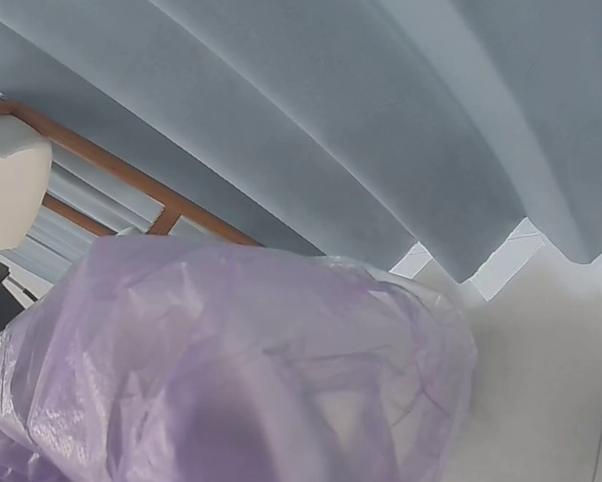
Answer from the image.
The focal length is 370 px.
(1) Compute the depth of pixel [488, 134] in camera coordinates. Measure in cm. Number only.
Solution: 39.0
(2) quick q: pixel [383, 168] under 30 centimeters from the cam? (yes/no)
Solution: No.
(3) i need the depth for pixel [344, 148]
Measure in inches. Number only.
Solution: 15.9
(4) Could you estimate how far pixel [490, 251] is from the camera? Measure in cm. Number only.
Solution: 48.9
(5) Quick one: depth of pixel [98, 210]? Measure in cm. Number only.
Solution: 83.4
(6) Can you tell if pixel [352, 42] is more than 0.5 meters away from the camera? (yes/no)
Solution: No.
